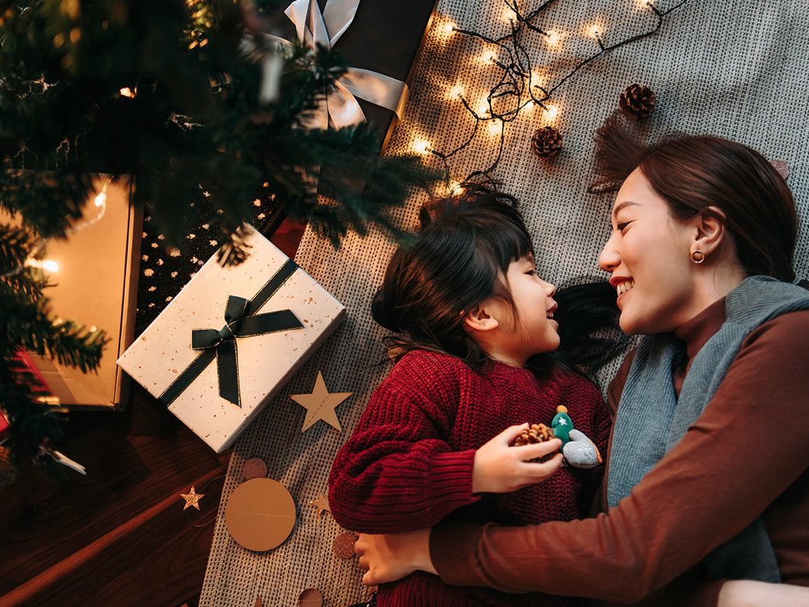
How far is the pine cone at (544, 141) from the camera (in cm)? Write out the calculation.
Endpoints: (547, 126), (547, 161)
Actual size ~ 6.9 cm
Size in pixels = 161 - 126 = 35 px
Focal length ~ 740 px
Distance = focal length * actual size / size in pixels = 740 * 6.9 / 35 = 145.9 cm
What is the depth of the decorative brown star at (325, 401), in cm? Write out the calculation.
Endpoints: (290, 396), (351, 395)
Actual size ~ 11.8 cm
Size in pixels = sqrt((351 - 290)**2 + (396 - 395)**2) = 61 px
Distance = focal length * actual size / size in pixels = 740 * 11.8 / 61 = 143.1 cm
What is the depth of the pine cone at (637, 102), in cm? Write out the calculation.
Endpoints: (618, 102), (656, 102)
Actual size ~ 7.4 cm
Size in pixels = 656 - 618 = 38 px
Distance = focal length * actual size / size in pixels = 740 * 7.4 / 38 = 144.1 cm
